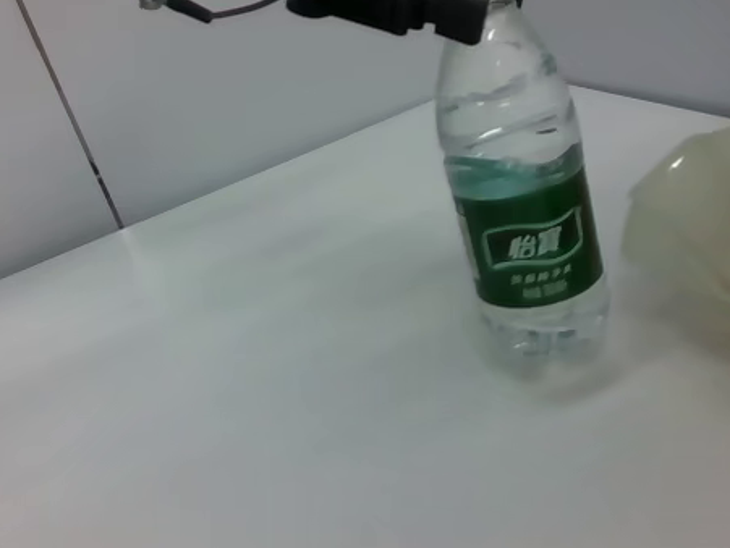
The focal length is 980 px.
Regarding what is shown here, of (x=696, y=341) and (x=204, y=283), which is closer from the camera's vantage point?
(x=696, y=341)

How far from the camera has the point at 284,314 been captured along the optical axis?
0.623 m

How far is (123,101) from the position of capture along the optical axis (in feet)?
2.805

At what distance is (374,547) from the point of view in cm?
40.2

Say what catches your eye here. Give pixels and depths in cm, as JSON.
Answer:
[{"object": "bottle", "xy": [528, 220], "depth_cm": 42.9}]

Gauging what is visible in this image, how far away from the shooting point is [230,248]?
0.753 meters

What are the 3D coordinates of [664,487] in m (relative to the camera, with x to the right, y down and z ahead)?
(0.116, 0.083, 0.385)

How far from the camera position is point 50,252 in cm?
87.4

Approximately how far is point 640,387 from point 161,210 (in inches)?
22.03

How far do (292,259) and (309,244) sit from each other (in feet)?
0.074

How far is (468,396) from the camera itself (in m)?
0.478

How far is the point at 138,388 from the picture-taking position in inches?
23.22

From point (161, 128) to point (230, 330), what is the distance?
0.316 meters

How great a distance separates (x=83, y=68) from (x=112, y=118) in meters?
0.049

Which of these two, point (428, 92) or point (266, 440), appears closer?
point (266, 440)

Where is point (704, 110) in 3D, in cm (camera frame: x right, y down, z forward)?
(24.9, -12.0, 72.4)

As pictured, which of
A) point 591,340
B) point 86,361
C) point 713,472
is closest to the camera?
point 713,472

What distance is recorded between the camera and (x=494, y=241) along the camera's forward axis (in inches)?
17.41
